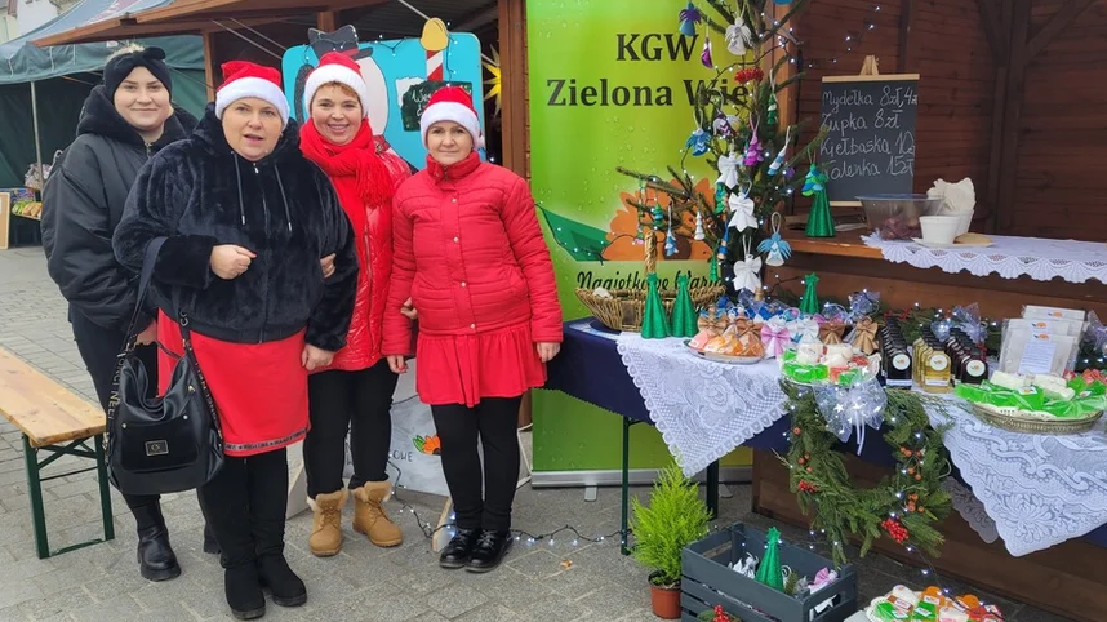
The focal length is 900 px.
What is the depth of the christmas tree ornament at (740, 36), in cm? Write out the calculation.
Endpoints: (740, 16), (740, 56)
True size ≈ 14.6 cm
Size in the image = 56 - 16 = 40 px
Depth = focal length × true size / size in the image = 900 × 14.6 / 40 = 328.5 cm
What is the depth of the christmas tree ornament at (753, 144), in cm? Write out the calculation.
Endpoints: (755, 126), (750, 166)
True size ≈ 14.8 cm
Size in the image = √((755 - 750)² + (166 - 126)²) = 40 px
Depth = focal length × true size / size in the image = 900 × 14.8 / 40 = 333.0 cm
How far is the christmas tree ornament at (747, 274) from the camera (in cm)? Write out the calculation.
Endpoints: (750, 254), (750, 292)
True size ≈ 14.0 cm
Size in the image = 292 - 254 = 38 px
Depth = focal length × true size / size in the image = 900 × 14.0 / 38 = 331.6 cm
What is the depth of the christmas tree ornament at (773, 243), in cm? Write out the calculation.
Endpoints: (773, 212), (788, 260)
True size ≈ 17.9 cm
Size in the image = √((788 - 773)² + (260 - 212)²) = 50 px
Depth = focal length × true size / size in the image = 900 × 17.9 / 50 = 322.2 cm
